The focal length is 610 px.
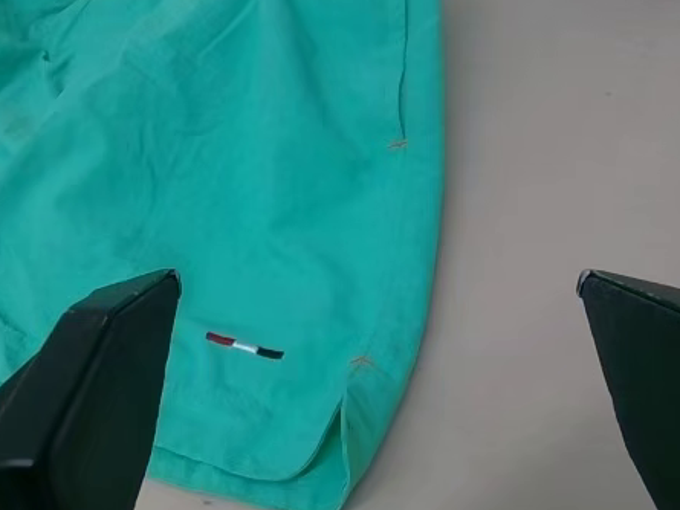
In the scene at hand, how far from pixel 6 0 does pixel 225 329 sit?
0.37m

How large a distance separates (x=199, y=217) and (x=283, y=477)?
0.13 meters

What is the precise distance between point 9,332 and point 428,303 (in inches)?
7.52

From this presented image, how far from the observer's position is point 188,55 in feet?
1.03

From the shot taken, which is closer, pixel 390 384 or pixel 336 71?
pixel 390 384

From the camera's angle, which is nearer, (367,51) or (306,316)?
(306,316)

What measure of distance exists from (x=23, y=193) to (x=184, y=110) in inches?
3.74

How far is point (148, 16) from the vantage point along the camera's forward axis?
0.34 metres

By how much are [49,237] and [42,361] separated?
0.827 ft

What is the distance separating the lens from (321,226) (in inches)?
10.00

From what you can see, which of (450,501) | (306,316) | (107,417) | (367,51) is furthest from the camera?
(367,51)

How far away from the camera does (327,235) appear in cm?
25.1

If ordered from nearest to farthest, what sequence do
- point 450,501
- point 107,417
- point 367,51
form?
point 107,417 < point 450,501 < point 367,51

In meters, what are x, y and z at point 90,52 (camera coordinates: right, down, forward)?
(-0.173, -0.141, 0.409)

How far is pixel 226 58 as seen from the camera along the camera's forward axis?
12.30 inches

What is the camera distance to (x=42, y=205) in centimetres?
30.0

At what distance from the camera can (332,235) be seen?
9.83 inches

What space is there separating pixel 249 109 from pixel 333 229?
0.09m

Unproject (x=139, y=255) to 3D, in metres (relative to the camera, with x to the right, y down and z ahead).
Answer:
(-0.092, 0.000, 0.272)

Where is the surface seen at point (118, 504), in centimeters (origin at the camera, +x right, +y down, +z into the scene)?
(-2.7, 3.1, 7.3)

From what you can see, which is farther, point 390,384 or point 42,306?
point 42,306

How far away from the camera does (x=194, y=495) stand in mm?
200

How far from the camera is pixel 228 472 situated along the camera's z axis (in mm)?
199
